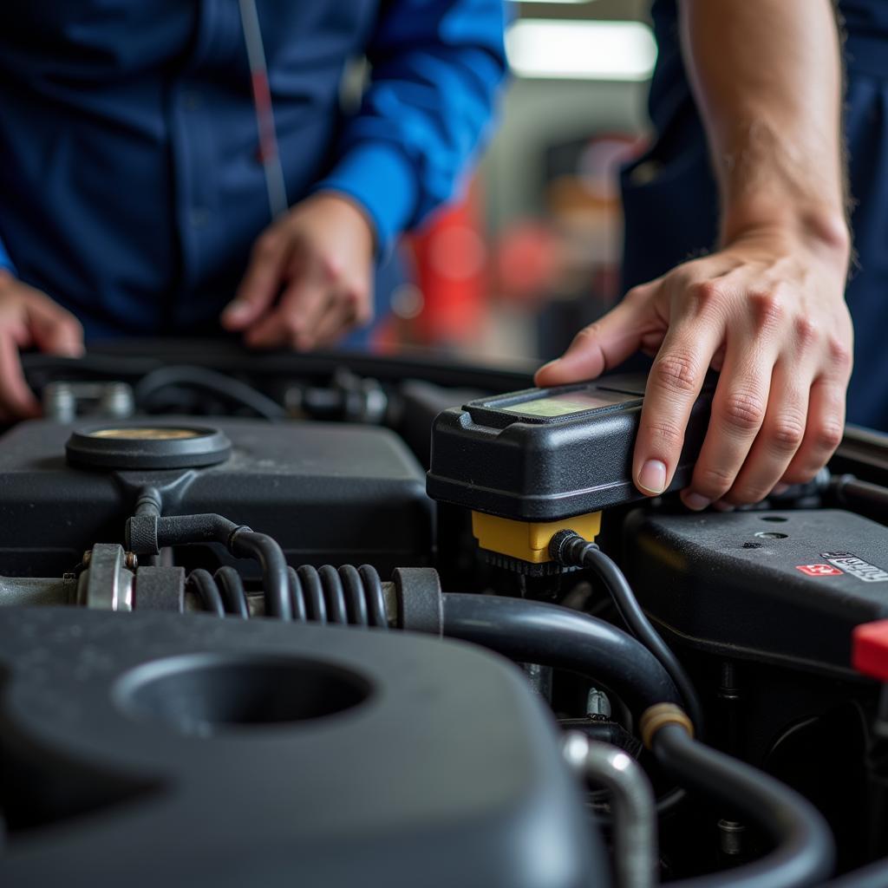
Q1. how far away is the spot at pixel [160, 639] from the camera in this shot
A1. About 65 centimeters.

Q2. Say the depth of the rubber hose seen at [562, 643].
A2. Around 75 centimeters.

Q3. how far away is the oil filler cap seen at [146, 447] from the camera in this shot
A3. About 90 centimeters from the camera.

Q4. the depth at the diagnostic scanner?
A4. Close to 82 centimeters.

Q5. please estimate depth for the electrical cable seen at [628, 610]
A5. Approximately 79 centimeters.

